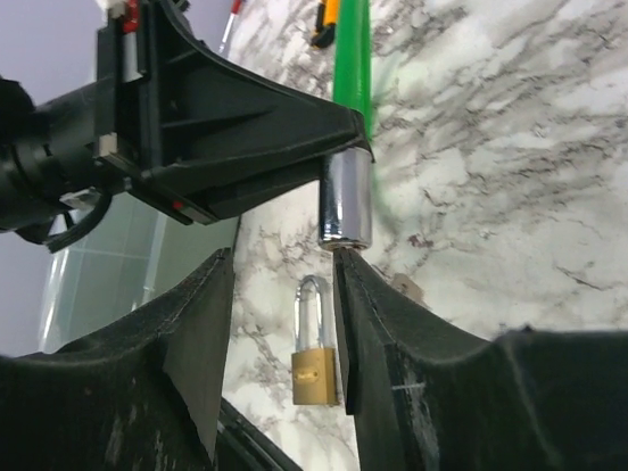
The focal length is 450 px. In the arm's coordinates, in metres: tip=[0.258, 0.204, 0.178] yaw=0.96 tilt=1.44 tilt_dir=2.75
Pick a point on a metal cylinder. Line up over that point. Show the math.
Metal cylinder: pixel (346, 192)
Where the gripper would land: (567, 309)
Gap right in the picture ≈ 0.002 m
Gap up in the picture ≈ 0.031 m
Picture right, in the arm's axes = (cos(yaw), sin(yaw)) = (cos(0.96), sin(0.96)) = (0.574, 0.819)
Picture up, in the arm's axes = (-sin(yaw), cos(yaw)) = (-0.819, 0.574)
Move = gap right × picture right + gap up × picture up = 0.002 × (0.574, 0.819) + 0.031 × (-0.819, 0.574) = (-0.024, 0.019) m
Goal = tip + move = (0.258, 0.204) + (-0.024, 0.019) = (0.234, 0.223) m
Length of the move = √((-0.024)² + 0.019²) = 0.031 m
Lined up to begin with (within 0.02 m)? 0.031 ≥ 0.02, so no
